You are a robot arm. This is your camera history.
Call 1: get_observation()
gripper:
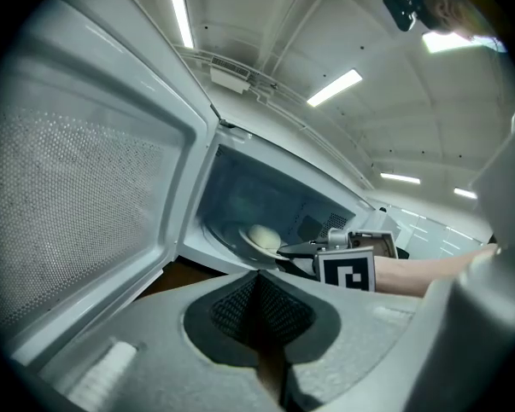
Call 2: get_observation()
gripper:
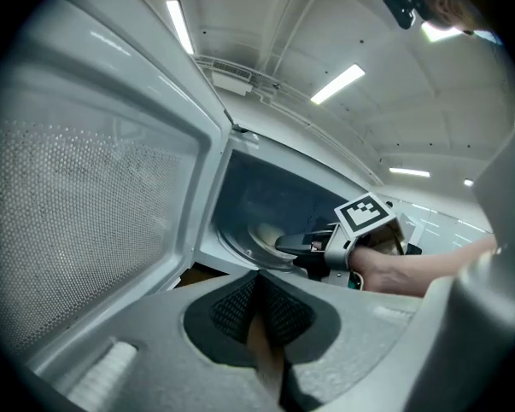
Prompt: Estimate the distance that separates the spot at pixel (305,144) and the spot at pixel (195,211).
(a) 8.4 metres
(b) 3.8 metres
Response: b

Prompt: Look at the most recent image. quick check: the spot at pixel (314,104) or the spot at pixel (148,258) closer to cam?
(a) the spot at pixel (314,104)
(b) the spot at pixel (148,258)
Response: b

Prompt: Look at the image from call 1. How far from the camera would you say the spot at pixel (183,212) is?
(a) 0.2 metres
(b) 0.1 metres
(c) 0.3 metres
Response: a

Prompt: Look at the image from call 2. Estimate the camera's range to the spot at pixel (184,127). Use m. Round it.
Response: 0.1 metres.

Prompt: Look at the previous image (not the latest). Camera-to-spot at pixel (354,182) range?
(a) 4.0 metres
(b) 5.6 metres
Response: a

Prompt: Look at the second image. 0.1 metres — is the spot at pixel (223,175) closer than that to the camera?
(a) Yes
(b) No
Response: b

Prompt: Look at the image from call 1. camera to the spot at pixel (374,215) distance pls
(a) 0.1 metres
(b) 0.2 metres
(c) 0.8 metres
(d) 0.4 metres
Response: b

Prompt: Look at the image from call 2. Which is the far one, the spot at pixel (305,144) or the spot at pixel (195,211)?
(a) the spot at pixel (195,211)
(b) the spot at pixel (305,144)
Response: b

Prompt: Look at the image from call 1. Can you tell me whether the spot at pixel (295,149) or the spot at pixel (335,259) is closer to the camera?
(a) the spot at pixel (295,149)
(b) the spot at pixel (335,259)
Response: b

